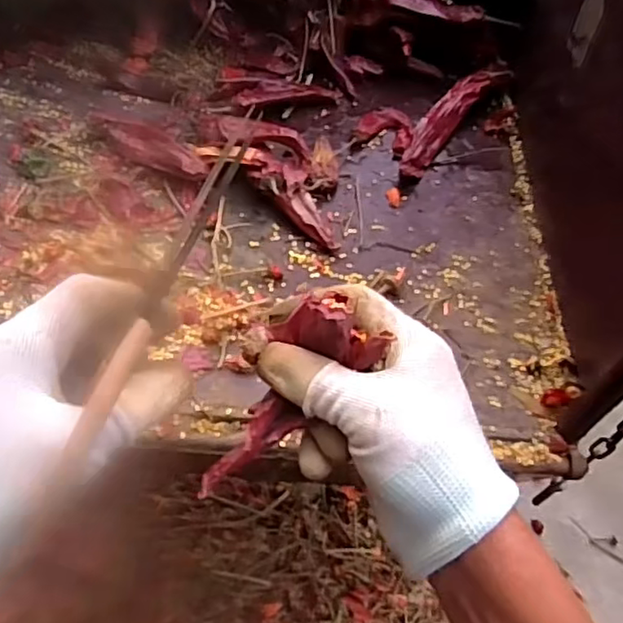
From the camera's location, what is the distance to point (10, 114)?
0.546 m

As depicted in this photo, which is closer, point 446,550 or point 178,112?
point 446,550

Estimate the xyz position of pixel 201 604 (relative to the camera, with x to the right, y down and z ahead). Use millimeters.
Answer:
(-104, 278, 601)

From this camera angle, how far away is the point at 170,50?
59.7 cm

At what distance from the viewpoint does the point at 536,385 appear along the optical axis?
43.2 cm

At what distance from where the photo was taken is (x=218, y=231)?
0.483 meters

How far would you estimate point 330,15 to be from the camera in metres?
0.572

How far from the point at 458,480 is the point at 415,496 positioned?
0.061ft

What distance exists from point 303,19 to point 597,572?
731 mm

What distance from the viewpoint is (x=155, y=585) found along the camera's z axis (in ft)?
1.941

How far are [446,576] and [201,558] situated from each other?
1.357 feet

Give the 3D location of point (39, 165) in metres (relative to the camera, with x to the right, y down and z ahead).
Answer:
(-0.226, -0.122, 0.505)

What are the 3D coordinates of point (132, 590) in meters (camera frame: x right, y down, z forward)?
(-0.169, 0.264, 0.597)

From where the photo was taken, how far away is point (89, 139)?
0.538 meters

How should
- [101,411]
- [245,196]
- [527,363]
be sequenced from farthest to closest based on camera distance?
[245,196] > [527,363] > [101,411]

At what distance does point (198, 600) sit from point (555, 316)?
0.420 m

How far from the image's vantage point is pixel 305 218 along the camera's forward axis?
1.608ft

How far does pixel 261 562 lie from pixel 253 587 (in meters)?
0.025

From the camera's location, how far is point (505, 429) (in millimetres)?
413

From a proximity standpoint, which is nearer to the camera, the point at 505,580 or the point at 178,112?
the point at 505,580

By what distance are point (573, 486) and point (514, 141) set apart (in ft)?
1.566

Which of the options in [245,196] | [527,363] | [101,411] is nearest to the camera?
[101,411]

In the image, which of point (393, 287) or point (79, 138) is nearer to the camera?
point (393, 287)
